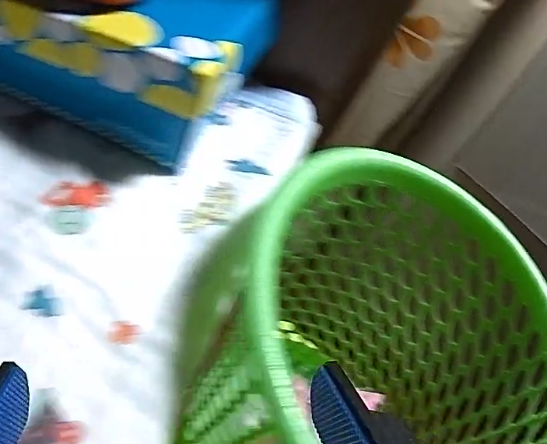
Looking at this photo, what's the depth of the surface at (319,295)? Round it. Write numbers in words.

Forty-two centimetres

Which of the surface at (91,103) and the surface at (383,141) is at the greater distance from the camera?

The surface at (383,141)

Between the surface at (285,311) and the surface at (30,194), what's closest to the camera?

The surface at (30,194)

